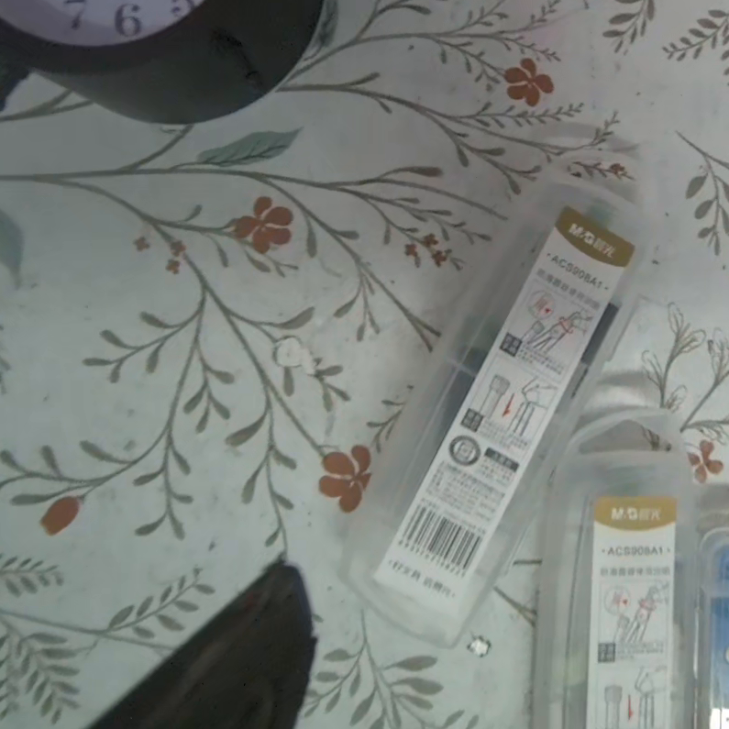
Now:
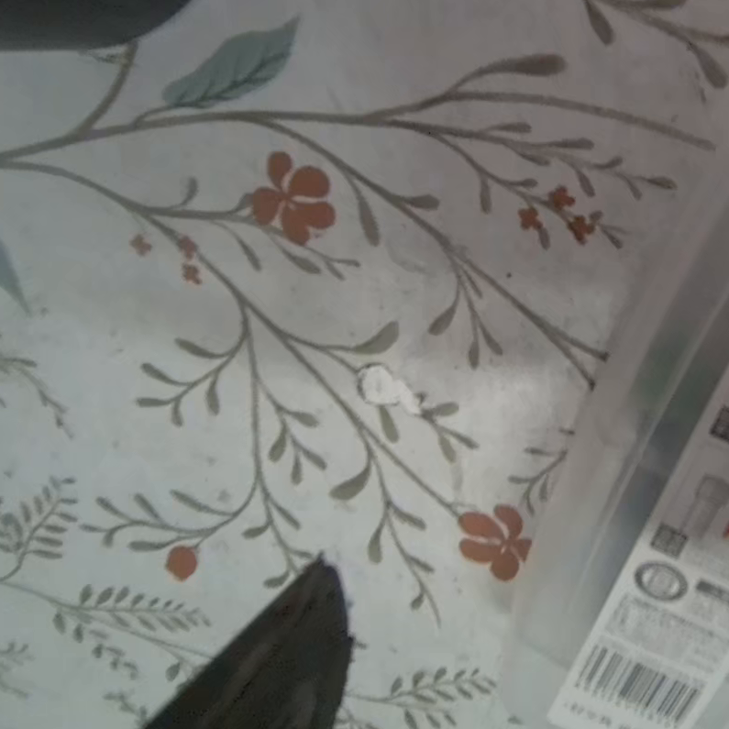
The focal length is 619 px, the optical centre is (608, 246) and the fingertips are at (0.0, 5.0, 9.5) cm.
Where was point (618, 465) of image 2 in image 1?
[446, 374]
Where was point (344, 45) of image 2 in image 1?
[323, 146]
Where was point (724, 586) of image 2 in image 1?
[501, 451]
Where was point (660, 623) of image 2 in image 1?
[461, 483]
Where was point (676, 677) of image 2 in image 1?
[467, 527]
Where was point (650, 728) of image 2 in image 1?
[446, 578]
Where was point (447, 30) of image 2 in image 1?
[384, 148]
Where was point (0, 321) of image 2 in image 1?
out of view
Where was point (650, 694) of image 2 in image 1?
[449, 545]
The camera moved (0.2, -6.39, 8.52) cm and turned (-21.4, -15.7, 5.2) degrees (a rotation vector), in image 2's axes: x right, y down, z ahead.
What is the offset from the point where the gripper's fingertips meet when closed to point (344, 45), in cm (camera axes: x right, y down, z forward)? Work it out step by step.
Match in image 1: (323, 146)
Lens distortion: small
With the camera's turn undone = (323, 146) rotated by (21.4, 15.7, -5.2) degrees = (470, -77)
Parallax in x = 470 - 344 = 126 px
Pixels from centre = 470 - 608 = -138 px
Depth = (focal length * move right - pixels from centre * move ahead) / parallax = (619 * 0.2 - (-138) * 8.52) / 126 = (123.8 - (-1175.76)) / 126 = 1299.56 / 126 = 10.3 cm
Right of the camera: about -4.4 cm
Down from the camera: about -3.1 cm
From the fingertips = (right, down, depth) - fingertips = (-4.4, -3.1, 10.3) - (0.0, 5.0, 9.5) = (-4.4, -8.1, 0.8) cm
Between the fingers? no
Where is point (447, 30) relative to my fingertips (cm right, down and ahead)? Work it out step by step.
Match in image 1: (384, 148)
Lens distortion: small
With the camera's turn undone = (384, 148) rotated by (21.4, 15.7, -5.2) degrees = (528, -86)
Parallax in y = -86 - 30 = -116 px
Pixels from centre = -86 - 246 = -332 px
Depth = (focal length * move down - pixels from centre * move ahead) / parallax = (619 * (-6.39) - (-332) * 8.52) / (-116) = (-3955.41 - (-2828.64)) / (-116) = -1126.77 / (-116) = 9.7 cm
Right of the camera: about -2.5 cm
Down from the camera: about -3.2 cm
From the fingertips = (right, down, depth) - fingertips = (-2.5, -3.2, 9.7) - (0.0, 5.0, 9.5) = (-2.5, -8.2, 0.2) cm
Between the fingers? no
